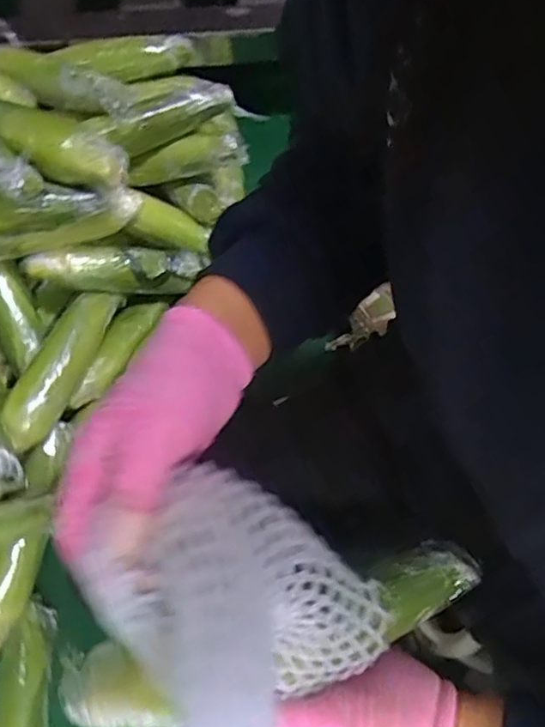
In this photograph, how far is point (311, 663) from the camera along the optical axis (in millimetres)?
305

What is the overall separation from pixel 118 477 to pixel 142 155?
0.52 meters

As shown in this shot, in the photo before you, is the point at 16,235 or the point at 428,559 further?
the point at 16,235

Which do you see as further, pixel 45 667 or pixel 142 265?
pixel 142 265

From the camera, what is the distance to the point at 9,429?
60.7 cm

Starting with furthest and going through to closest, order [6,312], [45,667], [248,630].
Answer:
1. [6,312]
2. [45,667]
3. [248,630]

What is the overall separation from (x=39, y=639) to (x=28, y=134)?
1.721 ft

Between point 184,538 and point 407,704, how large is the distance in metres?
0.17

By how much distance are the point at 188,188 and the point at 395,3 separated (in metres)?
0.54

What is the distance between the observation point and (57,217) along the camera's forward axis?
0.60 metres

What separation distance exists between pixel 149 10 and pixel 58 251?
424mm

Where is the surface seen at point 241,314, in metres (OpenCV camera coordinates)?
(-0.018, -0.029, 0.343)

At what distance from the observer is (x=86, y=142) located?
58.8 cm

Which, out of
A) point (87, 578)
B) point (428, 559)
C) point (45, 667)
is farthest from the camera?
point (45, 667)

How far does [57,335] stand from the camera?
0.66 metres

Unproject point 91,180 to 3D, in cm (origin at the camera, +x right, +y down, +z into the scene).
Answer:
(-18.5, -18.6, 59.4)

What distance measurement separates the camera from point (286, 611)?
28.1cm

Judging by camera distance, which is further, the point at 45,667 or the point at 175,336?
the point at 45,667

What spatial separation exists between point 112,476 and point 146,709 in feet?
0.41

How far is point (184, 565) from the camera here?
26.8cm

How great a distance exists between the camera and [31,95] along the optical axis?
2.140 feet

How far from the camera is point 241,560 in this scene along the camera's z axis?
0.27 metres

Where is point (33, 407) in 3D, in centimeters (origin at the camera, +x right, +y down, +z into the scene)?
(-26.0, 4.8, 62.4)
